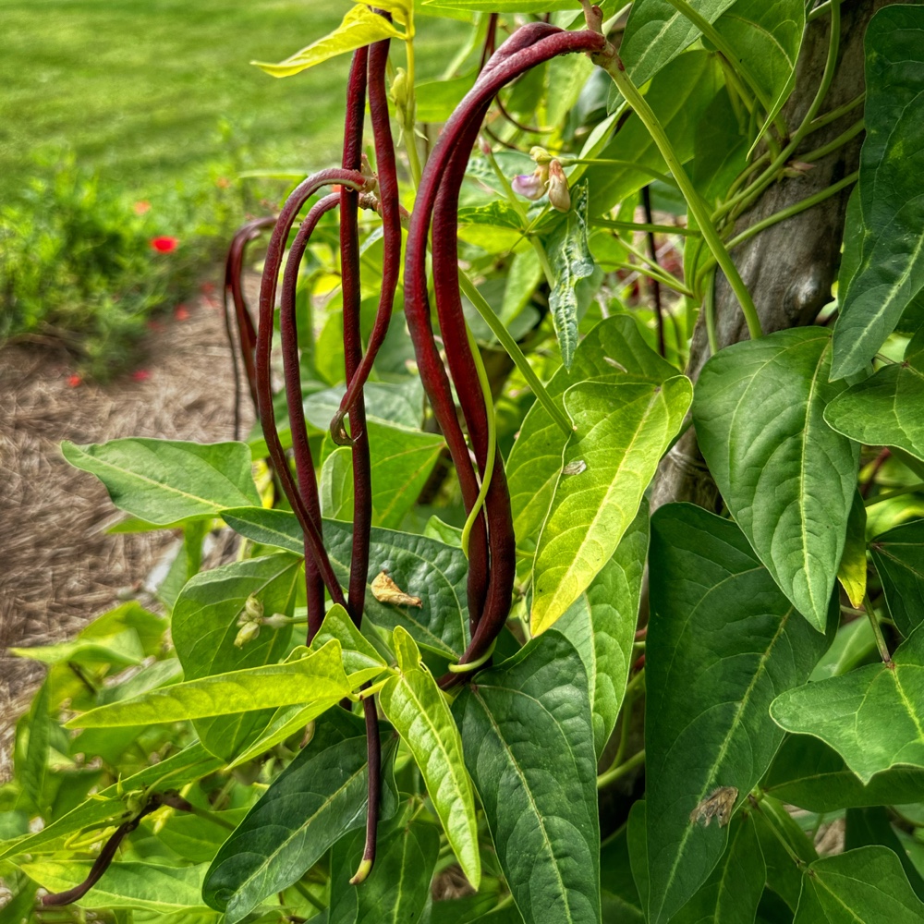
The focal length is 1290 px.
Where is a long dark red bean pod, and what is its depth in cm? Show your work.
Position in the image: (419, 305)
Edges: (465, 661), (516, 32)
Apparent size = √((516 - 465)² + (661 - 32)²) = 631 px
Actual size ≈ 22.0 cm
Depth = focal length · actual size / apparent size = 1290 · 22.0 / 631 = 45.0 cm
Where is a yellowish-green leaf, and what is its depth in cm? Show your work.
Position in the image: (233, 692)
Edges: (69, 723), (344, 673)
Apparent size = √((344 - 69)² + (723 - 673)²) = 280 px
Actual size ≈ 9.9 cm
Depth = focal length · actual size / apparent size = 1290 · 9.9 / 280 = 45.6 cm
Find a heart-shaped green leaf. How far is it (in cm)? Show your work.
Position in the image: (782, 457)
Edges: (754, 341), (818, 629)
Apparent size = √((818 - 754)² + (629 - 341)²) = 295 px
Actual size ≈ 11.8 cm
Depth = focal length · actual size / apparent size = 1290 · 11.8 / 295 = 51.6 cm
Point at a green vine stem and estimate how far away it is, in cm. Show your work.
Position in the image: (684, 186)
Edges: (584, 0), (761, 333)
Apparent size = √((761 - 584)² + (333 - 0)²) = 377 px
Actual size ≈ 14.9 cm
Depth = focal length · actual size / apparent size = 1290 · 14.9 / 377 = 51.0 cm
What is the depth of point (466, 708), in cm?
53.4
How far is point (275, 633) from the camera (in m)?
0.592
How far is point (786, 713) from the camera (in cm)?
47.1
